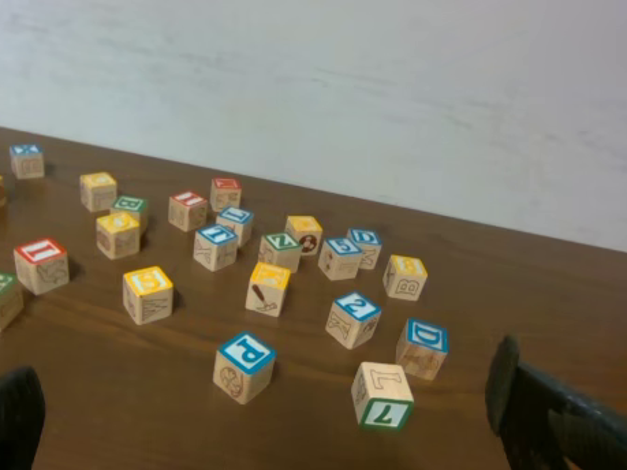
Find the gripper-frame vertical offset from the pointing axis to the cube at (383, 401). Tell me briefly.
The gripper should go 13.8 centimeters down.

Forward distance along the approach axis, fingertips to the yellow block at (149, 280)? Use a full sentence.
Projected onto the approach axis, the distance from the fingertips to the yellow block at (149, 280) comes to 22.9 centimeters.

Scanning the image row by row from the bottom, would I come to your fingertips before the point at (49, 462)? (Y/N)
N.

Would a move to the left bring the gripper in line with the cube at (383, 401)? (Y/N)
N

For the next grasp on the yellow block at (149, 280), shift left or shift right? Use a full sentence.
Aligning the TCP with the yellow block at (149, 280) requires a shift to the left.

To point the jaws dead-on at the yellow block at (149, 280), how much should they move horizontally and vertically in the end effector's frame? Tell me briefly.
Move 8.9 centimeters left and 9.8 centimeters down.

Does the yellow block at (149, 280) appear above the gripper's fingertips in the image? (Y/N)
Y.

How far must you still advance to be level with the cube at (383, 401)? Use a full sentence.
Counting only the direction the gripper points, the cube at (383, 401) is ahead of the jaw tips by 14.5 centimeters.

